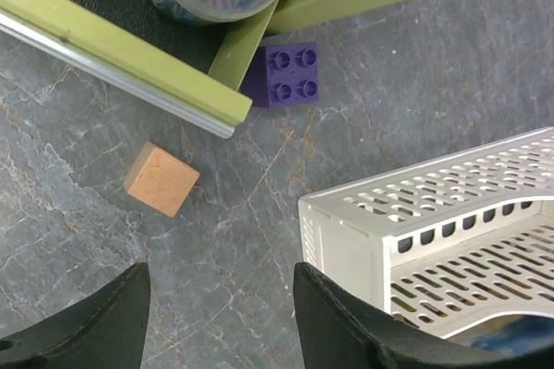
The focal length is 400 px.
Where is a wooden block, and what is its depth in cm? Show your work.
Position in the image: (160, 179)
Opposite edges: (145, 203), (174, 157)
Size in the image = sqrt((174 - 145)^2 + (203 - 157)^2) = 54 px
Real size ≈ 2.9 cm
Depth = focal length * real size / size in the image = 400 * 2.9 / 54 = 21.5 cm
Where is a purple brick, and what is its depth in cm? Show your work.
Position in the image: (281, 79)
Opposite edges: (277, 45), (282, 106)
Size in the image = sqrt((282 - 277)^2 + (106 - 45)^2) = 61 px
Real size ≈ 3.1 cm
Depth = focal length * real size / size in the image = 400 * 3.1 / 61 = 20.3 cm
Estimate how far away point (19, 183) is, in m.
0.222
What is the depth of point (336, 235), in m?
0.252
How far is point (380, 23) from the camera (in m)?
0.269
